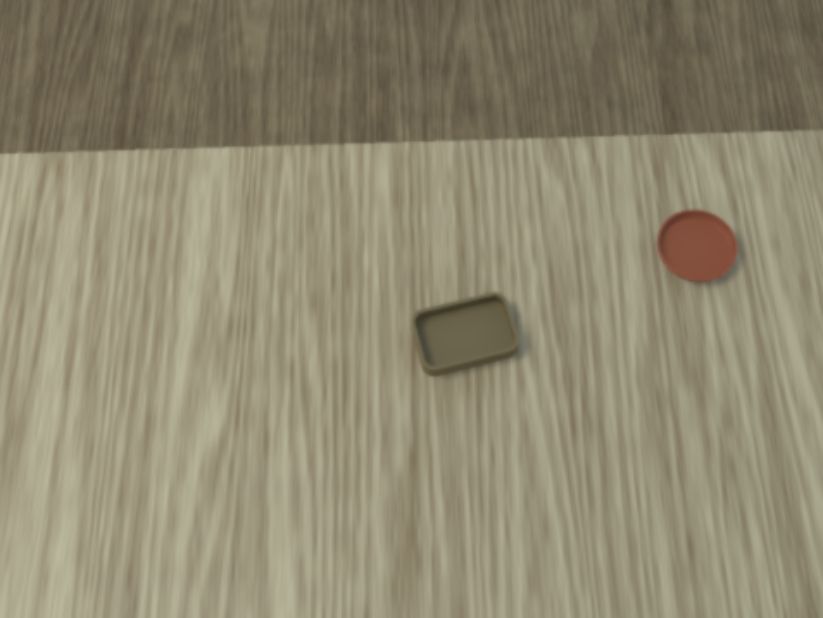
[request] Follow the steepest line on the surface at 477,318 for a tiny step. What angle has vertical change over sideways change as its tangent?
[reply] 0 degrees.
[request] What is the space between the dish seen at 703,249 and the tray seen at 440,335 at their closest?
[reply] 4.4 in.
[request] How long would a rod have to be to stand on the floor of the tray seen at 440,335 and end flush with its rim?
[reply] 0.4 in.
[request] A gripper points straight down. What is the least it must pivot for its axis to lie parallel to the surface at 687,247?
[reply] 90 degrees.
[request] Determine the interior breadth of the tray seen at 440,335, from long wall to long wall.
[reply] 1.5 in.
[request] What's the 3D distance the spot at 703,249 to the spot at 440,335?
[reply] 7.5 in.
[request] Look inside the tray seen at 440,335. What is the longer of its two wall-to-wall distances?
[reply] 2.4 in.
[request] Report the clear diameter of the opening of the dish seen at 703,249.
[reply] 2.1 in.
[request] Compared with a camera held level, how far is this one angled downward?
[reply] 65 degrees.
